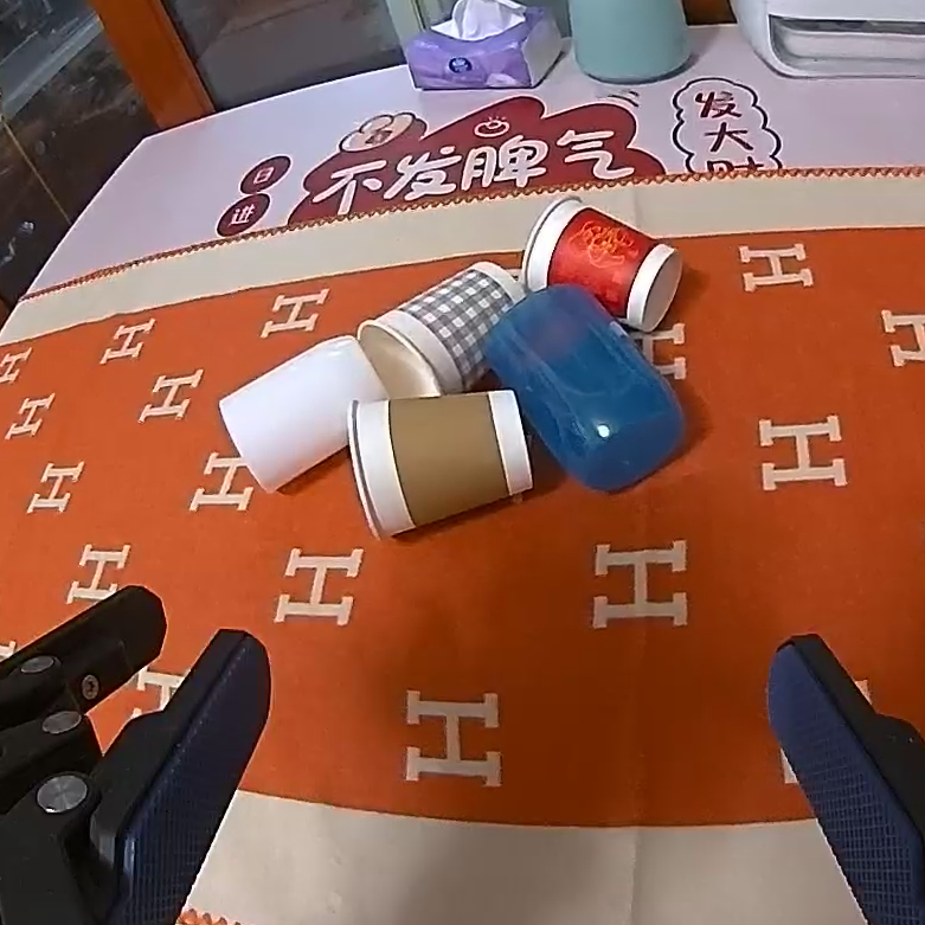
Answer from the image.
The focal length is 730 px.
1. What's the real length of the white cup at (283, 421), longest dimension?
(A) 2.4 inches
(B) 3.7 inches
B
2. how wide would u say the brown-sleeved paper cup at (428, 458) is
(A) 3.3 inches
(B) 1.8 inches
A
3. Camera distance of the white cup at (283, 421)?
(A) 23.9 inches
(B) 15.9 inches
B
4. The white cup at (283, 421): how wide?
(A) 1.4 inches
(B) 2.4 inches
B
